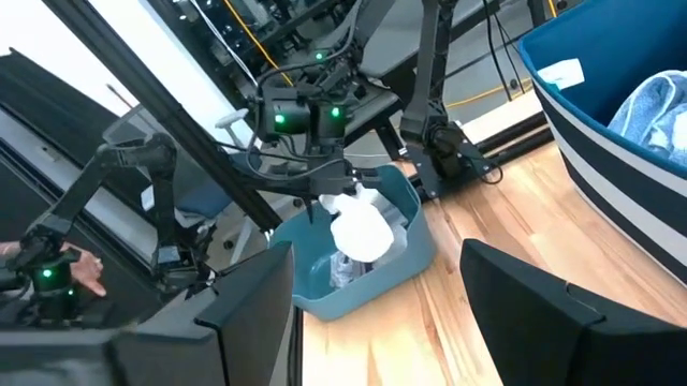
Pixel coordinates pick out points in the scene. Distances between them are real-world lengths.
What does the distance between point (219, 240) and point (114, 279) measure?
728 millimetres

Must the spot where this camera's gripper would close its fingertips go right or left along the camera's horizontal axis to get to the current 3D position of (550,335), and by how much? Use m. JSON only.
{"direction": "right", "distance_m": 0.028}

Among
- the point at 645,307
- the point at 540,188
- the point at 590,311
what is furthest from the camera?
the point at 540,188

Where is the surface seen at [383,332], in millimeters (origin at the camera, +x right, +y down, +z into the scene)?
(52, 212, 526)

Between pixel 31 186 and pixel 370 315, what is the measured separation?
2.456 m

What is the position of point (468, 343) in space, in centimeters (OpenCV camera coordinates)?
(15.6, 19.7, 45.3)

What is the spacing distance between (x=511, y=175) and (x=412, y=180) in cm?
18.9

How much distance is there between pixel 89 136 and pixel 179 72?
110.9 centimetres

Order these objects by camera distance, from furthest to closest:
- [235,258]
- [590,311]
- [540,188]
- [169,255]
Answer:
[235,258], [169,255], [540,188], [590,311]

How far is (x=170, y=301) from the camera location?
2.548m

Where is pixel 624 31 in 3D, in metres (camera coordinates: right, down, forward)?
(0.336, -0.198, 0.419)

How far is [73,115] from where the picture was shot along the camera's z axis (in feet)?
7.490

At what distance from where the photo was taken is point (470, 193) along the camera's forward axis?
64.3 centimetres

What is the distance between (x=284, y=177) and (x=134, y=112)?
2.035m

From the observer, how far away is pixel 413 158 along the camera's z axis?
76.6 centimetres

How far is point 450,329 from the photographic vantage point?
478 mm

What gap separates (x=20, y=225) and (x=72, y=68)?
3.982 ft

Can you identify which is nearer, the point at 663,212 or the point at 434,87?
the point at 663,212

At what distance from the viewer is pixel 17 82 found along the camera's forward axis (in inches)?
83.15

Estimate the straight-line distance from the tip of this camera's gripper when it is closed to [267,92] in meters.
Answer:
0.417

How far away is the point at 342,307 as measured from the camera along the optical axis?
56.1 centimetres

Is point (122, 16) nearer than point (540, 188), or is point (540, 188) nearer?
point (540, 188)

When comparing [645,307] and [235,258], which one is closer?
[645,307]

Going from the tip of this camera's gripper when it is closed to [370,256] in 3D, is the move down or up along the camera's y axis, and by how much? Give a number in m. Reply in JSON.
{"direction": "down", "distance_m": 0.083}

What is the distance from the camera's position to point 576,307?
0.063 m

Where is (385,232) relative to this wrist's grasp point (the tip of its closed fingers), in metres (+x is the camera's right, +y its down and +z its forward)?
(0.048, 0.043, 0.445)

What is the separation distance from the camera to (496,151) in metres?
0.674
